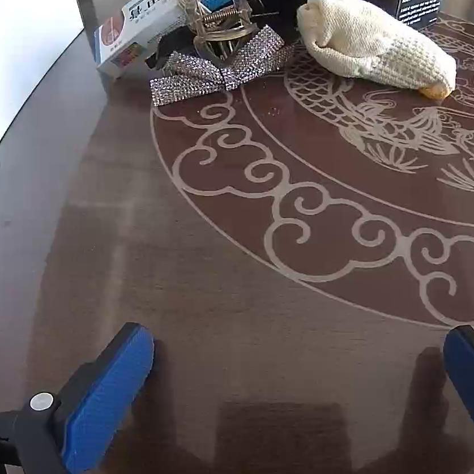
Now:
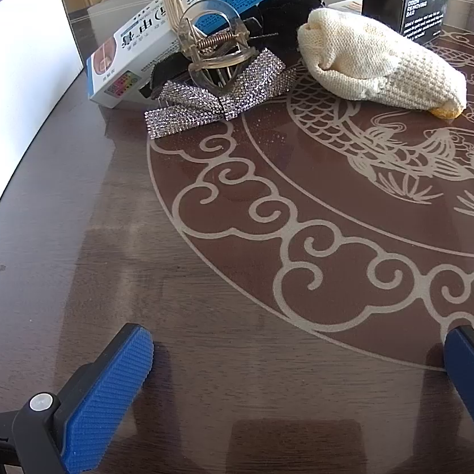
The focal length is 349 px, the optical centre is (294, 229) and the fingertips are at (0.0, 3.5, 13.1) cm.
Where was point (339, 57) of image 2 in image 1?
[335, 36]
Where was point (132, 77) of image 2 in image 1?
[138, 49]
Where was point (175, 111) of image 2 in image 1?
[179, 80]
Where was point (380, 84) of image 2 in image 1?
[373, 62]
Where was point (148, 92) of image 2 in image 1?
[153, 62]
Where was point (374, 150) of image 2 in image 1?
[364, 123]
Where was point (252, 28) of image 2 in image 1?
[255, 6]
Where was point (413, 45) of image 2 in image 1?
[407, 29]
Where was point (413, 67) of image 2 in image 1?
[405, 48]
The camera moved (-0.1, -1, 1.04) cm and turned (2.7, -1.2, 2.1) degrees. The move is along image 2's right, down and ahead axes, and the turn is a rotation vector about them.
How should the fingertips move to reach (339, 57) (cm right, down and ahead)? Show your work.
In image 1: (335, 36)
Lens distortion: too large to triangulate
Estimated depth ≈ 15.7 cm
Right of the camera ≈ 2.2 cm
Down from the camera ≈ -8.5 cm
Offset = (right, down, depth) - fingertips = (2.2, -8.5, 15.7) - (0.0, 3.5, 13.1) = (2.2, -12.0, 2.6) cm
Between the fingers? no
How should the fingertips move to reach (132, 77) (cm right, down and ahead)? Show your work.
In image 1: (138, 49)
Lens distortion: too large to triangulate
Estimated depth ≈ 18.0 cm
Right of the camera ≈ -9.8 cm
Down from the camera ≈ -9.2 cm
Offset = (right, down, depth) - fingertips = (-9.8, -9.2, 18.0) - (0.0, 3.5, 13.1) = (-9.8, -12.7, 4.9) cm
Between the fingers? no
